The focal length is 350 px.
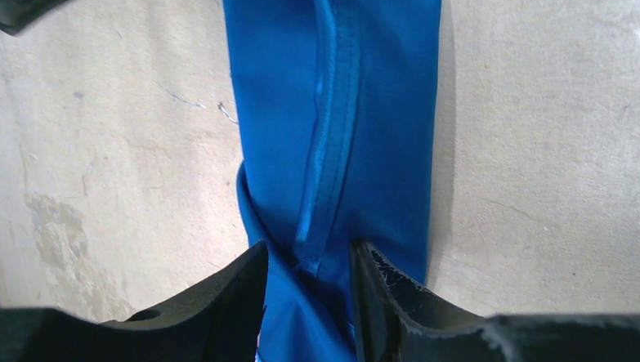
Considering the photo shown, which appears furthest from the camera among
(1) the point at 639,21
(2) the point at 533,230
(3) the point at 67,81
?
(3) the point at 67,81

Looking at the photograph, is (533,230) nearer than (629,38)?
No

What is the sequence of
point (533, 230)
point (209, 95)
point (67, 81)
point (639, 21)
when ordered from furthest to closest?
point (67, 81)
point (209, 95)
point (533, 230)
point (639, 21)

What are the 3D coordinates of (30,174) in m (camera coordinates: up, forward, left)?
(0.005, 0.303, 0.245)

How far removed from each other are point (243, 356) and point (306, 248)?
54mm

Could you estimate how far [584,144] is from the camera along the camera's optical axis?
0.411 ft

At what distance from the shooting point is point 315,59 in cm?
15.3

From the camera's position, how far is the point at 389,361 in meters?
0.073

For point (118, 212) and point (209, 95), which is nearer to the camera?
point (209, 95)

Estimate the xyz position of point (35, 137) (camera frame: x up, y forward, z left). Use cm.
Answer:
(3.4, 28.5, 22.6)

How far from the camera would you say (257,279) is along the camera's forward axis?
0.380 feet

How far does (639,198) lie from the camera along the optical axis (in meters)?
0.122

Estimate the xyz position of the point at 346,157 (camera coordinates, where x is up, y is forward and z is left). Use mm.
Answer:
(9, 132, -10)

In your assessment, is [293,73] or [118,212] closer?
[293,73]

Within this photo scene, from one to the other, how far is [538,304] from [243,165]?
0.148 m

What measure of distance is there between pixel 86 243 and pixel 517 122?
32.3 cm

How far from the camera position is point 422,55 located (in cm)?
13.5

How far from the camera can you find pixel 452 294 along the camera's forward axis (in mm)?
163

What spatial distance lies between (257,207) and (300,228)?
0.030m

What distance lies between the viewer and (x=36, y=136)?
285mm

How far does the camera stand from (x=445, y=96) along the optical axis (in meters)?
0.143

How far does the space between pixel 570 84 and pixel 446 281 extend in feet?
0.316
